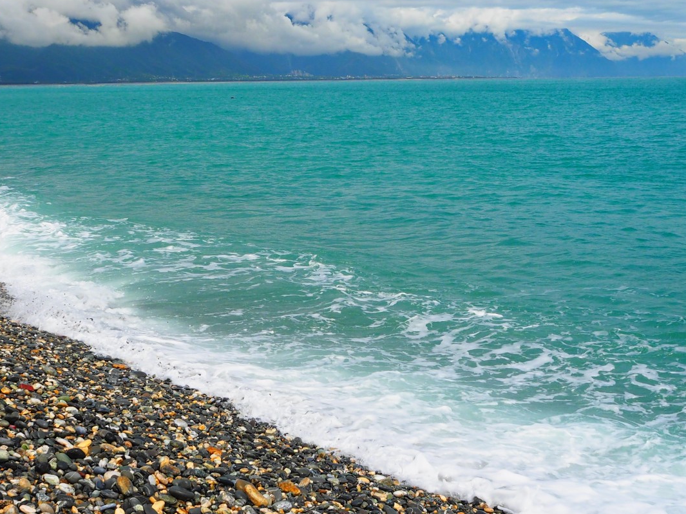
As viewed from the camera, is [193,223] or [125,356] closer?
[125,356]

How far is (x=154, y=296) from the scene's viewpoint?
2001cm

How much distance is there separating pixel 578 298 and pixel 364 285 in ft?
19.7

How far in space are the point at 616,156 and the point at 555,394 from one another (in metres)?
46.2

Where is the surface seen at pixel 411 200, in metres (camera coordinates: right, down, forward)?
(3.44, -2.85, 36.18)

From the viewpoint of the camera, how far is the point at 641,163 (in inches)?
2025

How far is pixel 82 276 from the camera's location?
71.8ft

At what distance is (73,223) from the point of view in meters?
30.0

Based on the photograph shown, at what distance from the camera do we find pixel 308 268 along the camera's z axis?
23170 mm

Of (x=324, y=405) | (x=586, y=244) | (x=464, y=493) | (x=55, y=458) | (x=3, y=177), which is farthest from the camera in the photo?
(x=3, y=177)

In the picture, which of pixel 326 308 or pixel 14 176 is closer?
pixel 326 308

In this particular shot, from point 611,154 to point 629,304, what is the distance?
40.7 m

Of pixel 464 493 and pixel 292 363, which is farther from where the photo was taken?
pixel 292 363

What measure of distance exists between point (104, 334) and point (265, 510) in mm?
8895

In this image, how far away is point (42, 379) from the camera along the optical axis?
39.3ft

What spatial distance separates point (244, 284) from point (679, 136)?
67456 millimetres

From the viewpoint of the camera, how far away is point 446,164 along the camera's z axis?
52.0m

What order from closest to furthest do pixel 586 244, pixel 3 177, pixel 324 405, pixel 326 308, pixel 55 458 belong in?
pixel 55 458
pixel 324 405
pixel 326 308
pixel 586 244
pixel 3 177

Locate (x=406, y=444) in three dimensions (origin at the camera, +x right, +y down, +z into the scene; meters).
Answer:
(1.02, 2.97, 12.01)

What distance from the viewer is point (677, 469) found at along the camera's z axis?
11.6 metres

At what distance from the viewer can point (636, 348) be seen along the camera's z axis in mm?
16705

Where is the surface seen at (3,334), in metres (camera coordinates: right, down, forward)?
(-6.65, 1.49, 14.90)

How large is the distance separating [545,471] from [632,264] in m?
14.3
